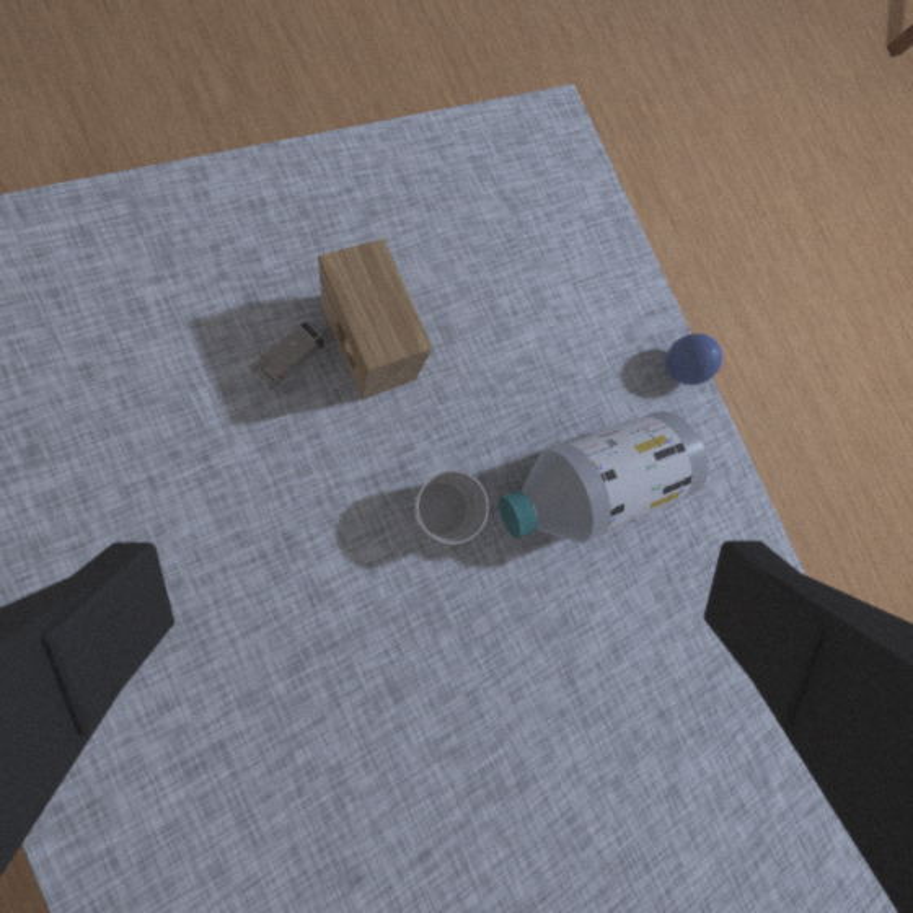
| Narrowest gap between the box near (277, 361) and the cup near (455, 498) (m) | 0.12m |
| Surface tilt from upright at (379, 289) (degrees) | 90° |
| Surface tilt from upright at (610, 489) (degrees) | 84° |
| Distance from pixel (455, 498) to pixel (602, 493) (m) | 0.10m |
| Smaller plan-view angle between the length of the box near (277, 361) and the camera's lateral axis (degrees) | 46° |
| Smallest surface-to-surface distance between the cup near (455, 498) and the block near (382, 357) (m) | 0.07m |
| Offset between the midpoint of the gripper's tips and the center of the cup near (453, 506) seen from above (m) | 0.06m |
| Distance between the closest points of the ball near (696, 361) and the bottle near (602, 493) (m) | 0.05m |
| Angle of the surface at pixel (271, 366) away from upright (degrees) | 90° |
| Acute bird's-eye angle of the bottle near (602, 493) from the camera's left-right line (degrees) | 20° |
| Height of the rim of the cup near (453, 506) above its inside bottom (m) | 0.04m |
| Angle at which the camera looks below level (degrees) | 74° |
